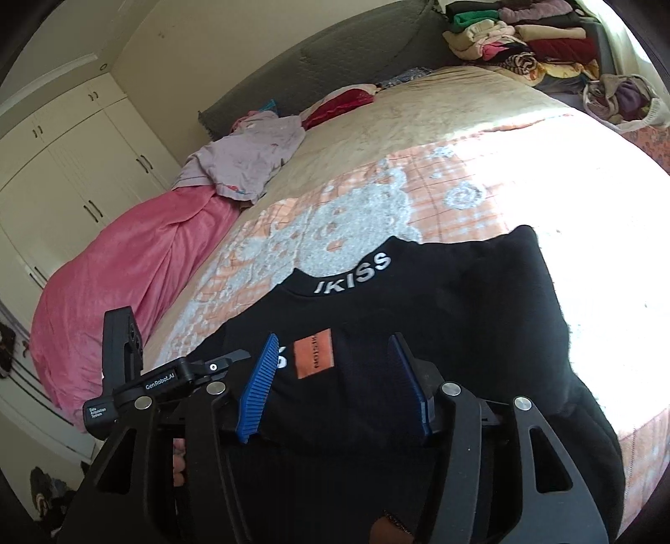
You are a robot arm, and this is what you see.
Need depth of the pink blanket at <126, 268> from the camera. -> 19.7 inches
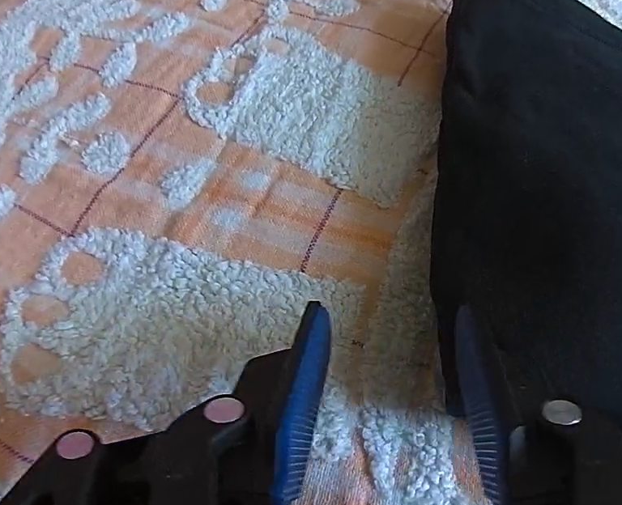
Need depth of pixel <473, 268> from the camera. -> 5.5 inches
